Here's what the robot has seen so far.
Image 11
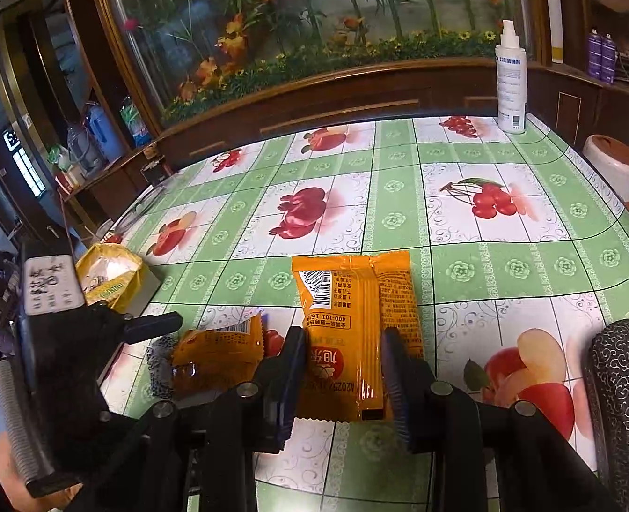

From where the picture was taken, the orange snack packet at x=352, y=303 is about 0.129 m away.
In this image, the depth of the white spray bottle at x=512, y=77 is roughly 0.266 m.
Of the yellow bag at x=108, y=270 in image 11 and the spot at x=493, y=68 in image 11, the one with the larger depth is the spot at x=493, y=68 in image 11.
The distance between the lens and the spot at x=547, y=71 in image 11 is 0.661 m.
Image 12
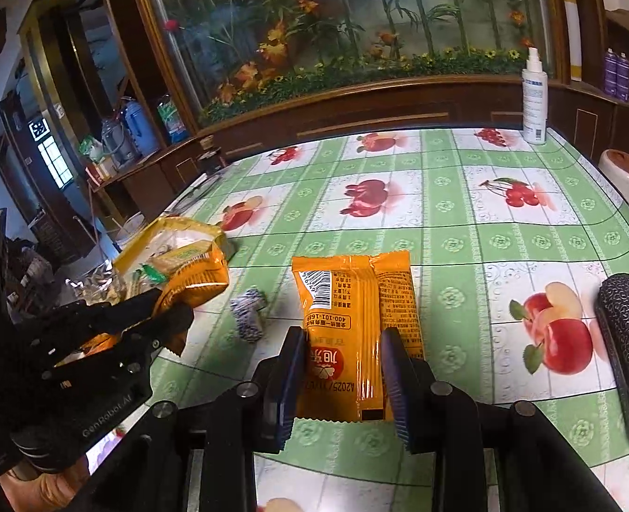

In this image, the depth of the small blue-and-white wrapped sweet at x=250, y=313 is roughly 0.266 m.
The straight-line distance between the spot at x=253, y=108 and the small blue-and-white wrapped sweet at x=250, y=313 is 1.246 m.
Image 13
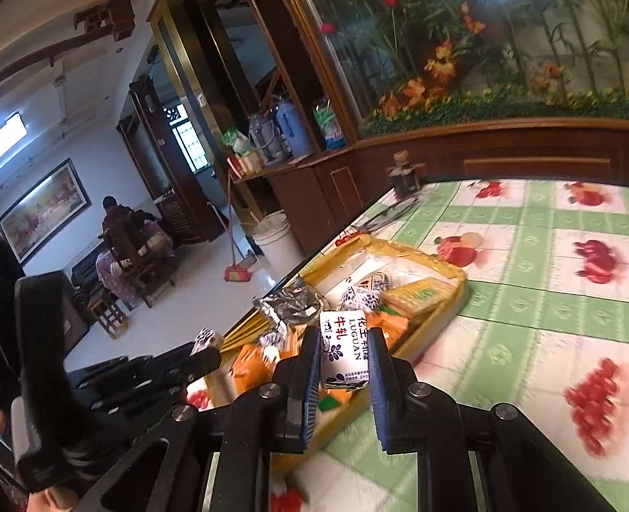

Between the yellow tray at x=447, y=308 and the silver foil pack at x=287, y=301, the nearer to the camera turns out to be the yellow tray.
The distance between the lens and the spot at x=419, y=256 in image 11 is 0.227 m.
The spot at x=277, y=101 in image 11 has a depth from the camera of 1.059 m.
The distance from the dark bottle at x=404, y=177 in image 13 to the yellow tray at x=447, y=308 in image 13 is 0.375 m.
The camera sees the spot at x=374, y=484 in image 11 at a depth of 0.123 m.
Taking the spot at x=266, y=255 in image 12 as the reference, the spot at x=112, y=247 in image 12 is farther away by 1.864 m.
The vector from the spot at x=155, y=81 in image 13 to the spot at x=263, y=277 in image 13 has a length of 3.304 m.
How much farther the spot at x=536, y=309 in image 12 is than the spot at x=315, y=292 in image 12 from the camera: 0.049 m.
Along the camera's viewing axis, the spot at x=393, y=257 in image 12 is 0.151 m out.
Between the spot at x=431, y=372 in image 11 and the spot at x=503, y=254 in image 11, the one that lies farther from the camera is the spot at x=503, y=254 in image 11.
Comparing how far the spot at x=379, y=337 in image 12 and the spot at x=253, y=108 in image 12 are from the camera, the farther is the spot at x=253, y=108 in image 12.
